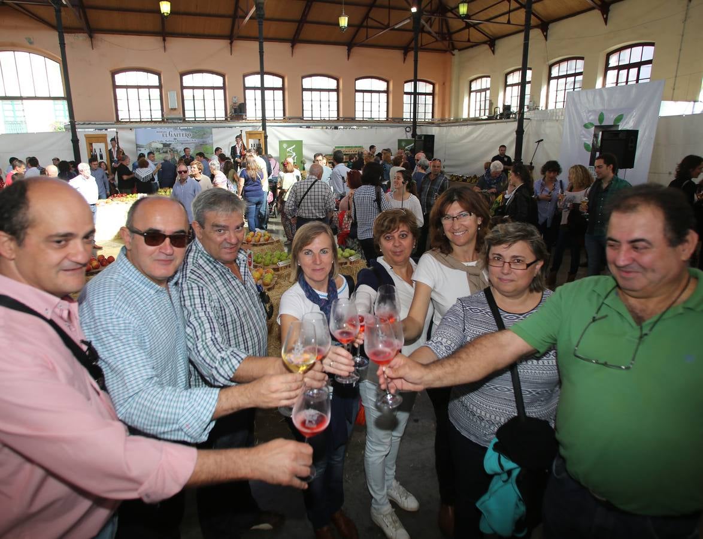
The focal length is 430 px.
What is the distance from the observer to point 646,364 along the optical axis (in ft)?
4.72

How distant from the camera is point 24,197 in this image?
1.29m

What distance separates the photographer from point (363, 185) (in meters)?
6.26

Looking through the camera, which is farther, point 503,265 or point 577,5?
point 577,5

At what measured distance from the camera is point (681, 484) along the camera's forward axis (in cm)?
142

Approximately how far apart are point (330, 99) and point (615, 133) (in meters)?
15.4

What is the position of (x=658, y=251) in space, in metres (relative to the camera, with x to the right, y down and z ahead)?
(1.01, -0.06, 1.41)

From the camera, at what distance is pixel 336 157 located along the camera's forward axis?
1001cm

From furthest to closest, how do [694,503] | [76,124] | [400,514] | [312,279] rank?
[76,124] > [400,514] > [312,279] > [694,503]

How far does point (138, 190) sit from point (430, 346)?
45.2 feet

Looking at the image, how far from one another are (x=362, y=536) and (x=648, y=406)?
197 centimetres

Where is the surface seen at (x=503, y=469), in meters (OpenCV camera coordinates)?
(0.66, 0.88, 1.88)

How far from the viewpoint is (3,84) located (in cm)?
1691

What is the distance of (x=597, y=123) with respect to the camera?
969cm

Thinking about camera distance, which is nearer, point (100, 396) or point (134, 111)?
point (100, 396)

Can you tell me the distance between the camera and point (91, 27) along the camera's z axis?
664 inches

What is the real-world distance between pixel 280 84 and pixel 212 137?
680 centimetres

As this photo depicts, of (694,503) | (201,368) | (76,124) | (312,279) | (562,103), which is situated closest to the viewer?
(694,503)

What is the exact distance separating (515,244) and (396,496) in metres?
1.91

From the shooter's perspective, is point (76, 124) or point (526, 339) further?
point (76, 124)

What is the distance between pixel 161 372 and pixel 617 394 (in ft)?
5.66

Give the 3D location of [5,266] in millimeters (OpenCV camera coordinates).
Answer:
(-1032, -10, 1282)

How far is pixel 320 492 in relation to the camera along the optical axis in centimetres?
243
